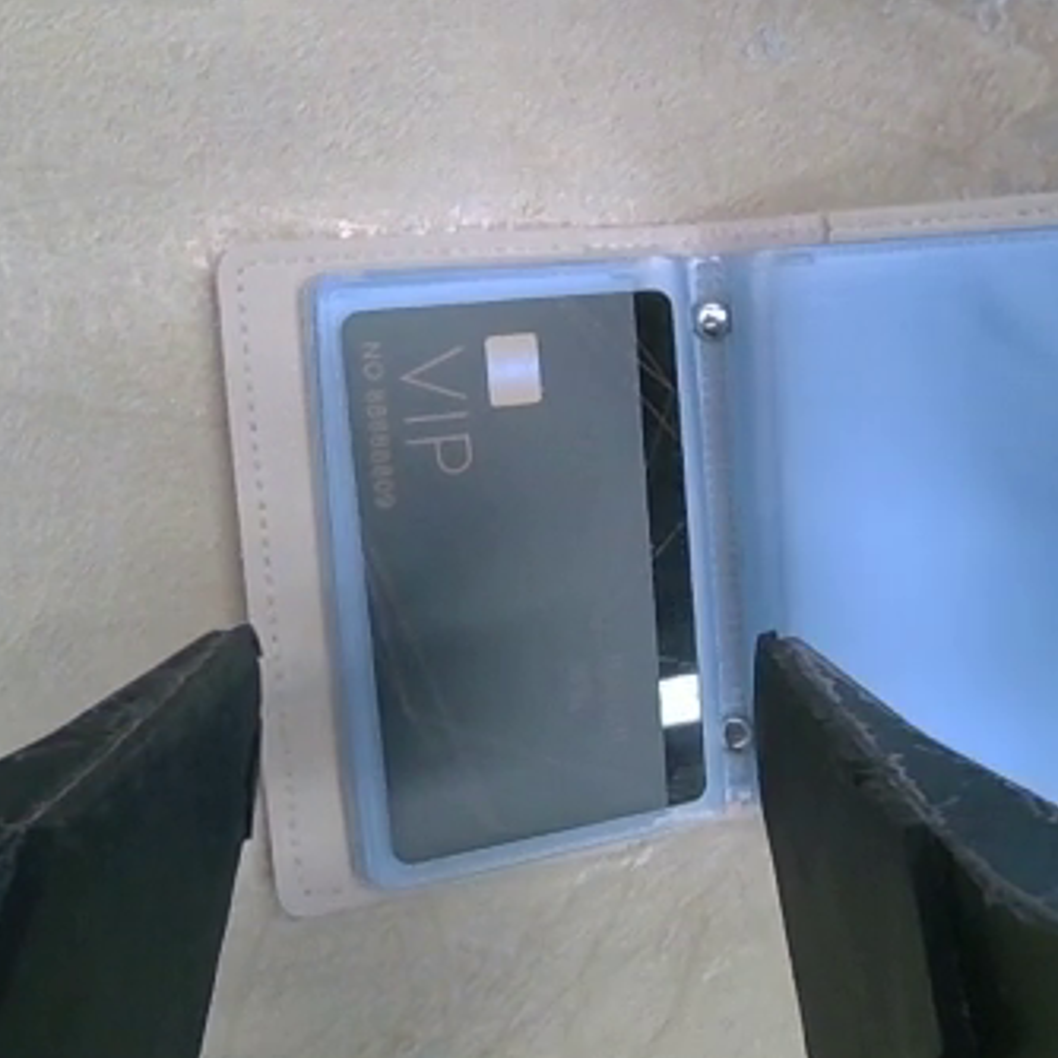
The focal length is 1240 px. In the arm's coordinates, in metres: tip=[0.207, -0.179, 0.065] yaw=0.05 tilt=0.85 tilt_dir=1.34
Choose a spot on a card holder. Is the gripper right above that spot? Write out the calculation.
Card holder: pixel (546, 464)
Where the gripper would land: (430, 608)
Error right in the image ≈ 0.018 m
Error up in the image ≈ 0.022 m
Image right, in the arm's axes = (cos(yaw), sin(yaw)) = (cos(0.05), sin(0.05)) = (0.999, 0.050)
Image up, in the arm's axes = (-sin(yaw), cos(yaw)) = (-0.050, 0.999)
Move = error right · image right + error up · image up = 0.018 · (0.999, 0.050) + 0.022 · (-0.050, 0.999) = (0.017, 0.023) m
Target = tip + move = (0.207, -0.179) + (0.017, 0.023) = (0.224, -0.156) m
Length of the move = √(0.017² + 0.023²) = 0.029 m
Lined up (within 0.02 m)? 0.029 ≥ 0.02, so no
